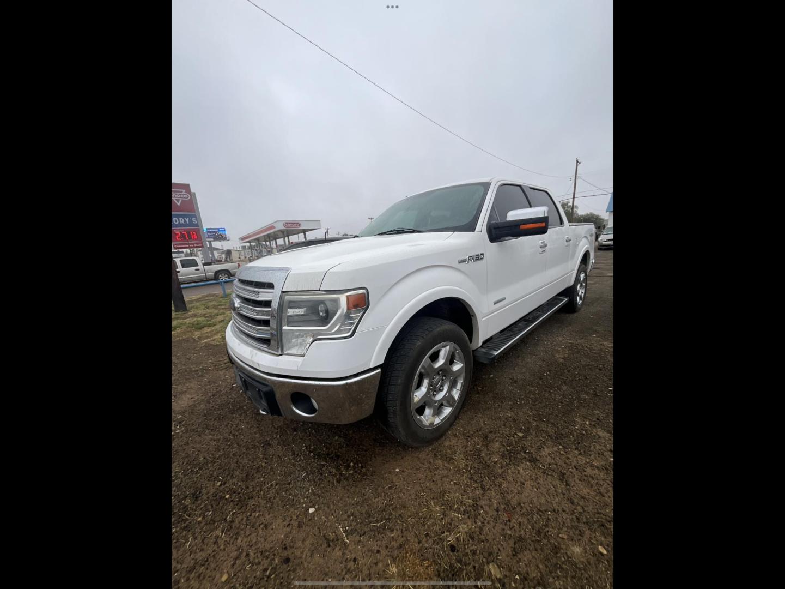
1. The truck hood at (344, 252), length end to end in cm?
154 centimetres.
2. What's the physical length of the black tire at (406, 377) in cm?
91 centimetres.
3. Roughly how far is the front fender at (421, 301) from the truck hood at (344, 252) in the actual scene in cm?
68 centimetres.
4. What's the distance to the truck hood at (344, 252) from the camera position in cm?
237 centimetres.
